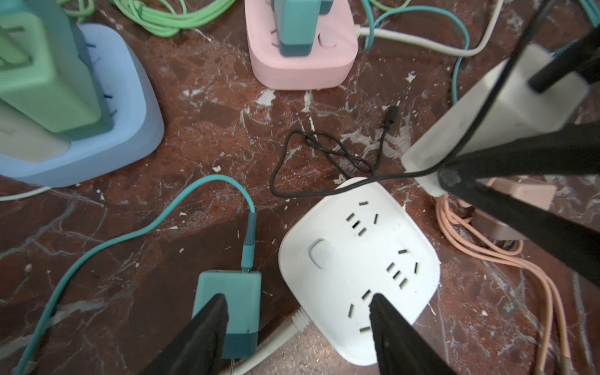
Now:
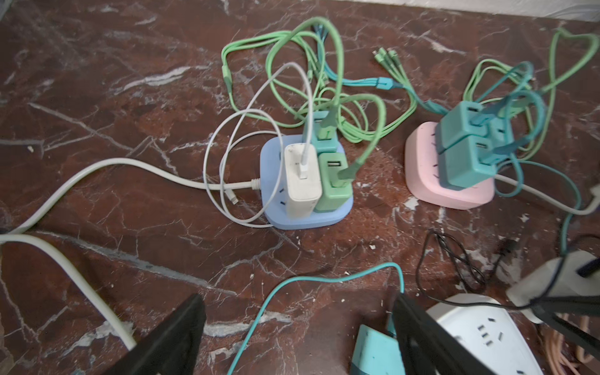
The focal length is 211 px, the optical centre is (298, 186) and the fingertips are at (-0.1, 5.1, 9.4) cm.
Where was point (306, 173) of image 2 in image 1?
out of view
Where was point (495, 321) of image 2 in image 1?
[369, 203]
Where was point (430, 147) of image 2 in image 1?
[264, 8]
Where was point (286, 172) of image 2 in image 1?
out of view
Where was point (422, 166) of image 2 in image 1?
[255, 37]
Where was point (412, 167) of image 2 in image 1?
[249, 45]
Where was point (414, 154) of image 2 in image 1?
[246, 26]
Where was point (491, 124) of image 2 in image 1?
out of view
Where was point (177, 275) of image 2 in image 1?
out of view
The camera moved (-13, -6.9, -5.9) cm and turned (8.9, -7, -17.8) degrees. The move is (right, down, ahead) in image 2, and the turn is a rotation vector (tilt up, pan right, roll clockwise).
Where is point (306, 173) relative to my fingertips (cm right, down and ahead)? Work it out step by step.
Same point in image 1: out of view, so can't triangulate
Estimated depth ≈ 16.3 cm
Right of the camera = (x - centre x) * depth / focal length = (306 - 298) * 16.3 / 211 = 0.6 cm
Down from the camera = (y - centre y) * depth / focal length = (173 - 186) * 16.3 / 211 = -1.0 cm
Offset = (right, down, depth) - fingertips = (0.6, -1.0, 16.3) - (-0.1, 5.1, 9.4) = (0.7, -6.1, 6.9) cm
Would the fingertips close on that exact spot? no
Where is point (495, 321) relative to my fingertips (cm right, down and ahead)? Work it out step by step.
Same point in image 1: (369, 203)
Lens distortion: small
Without the rotation = (369, 203) rotated by (-8.9, 7, 17.8) degrees = (387, 265)
Parallax in x = 387 - 495 = -108 px
Pixels from centre = 387 - 298 = 89 px
Depth = (focal length * move right - pixels from centre * move ahead) / parallax = (211 * (-13) - 89 * (-5.9)) / (-108) = (-2743 - (-525.1)) / (-108) = -2217.9 / (-108) = 20.5 cm
Right of the camera ≈ 19.2 cm
Down from the camera ≈ 12.3 cm
Offset = (right, down, depth) - fingertips = (19.2, 12.3, 20.5) - (-0.1, 5.1, 9.4) = (19.3, 7.2, 11.1) cm
Would the fingertips close on that exact spot? no
